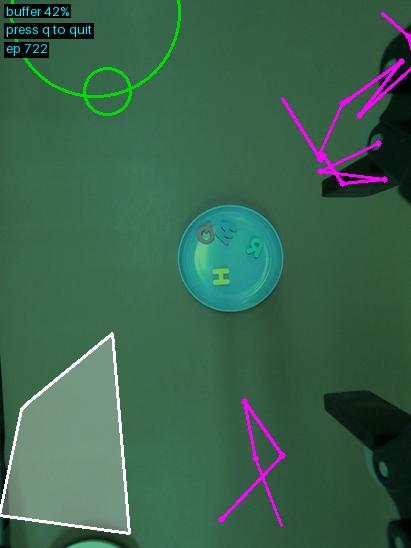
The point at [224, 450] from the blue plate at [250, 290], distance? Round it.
32 cm.
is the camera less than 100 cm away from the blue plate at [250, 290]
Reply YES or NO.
YES.
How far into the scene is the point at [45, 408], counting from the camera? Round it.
62 cm.
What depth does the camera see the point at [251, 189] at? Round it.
64 cm.
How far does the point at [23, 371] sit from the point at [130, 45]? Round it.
64 cm.
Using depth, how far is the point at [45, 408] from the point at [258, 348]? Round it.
42 cm.
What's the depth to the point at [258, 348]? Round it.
65 cm.
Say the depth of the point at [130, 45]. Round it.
61 cm.
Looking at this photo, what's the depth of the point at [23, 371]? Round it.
61 cm.
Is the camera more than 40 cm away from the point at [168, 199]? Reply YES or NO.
YES.
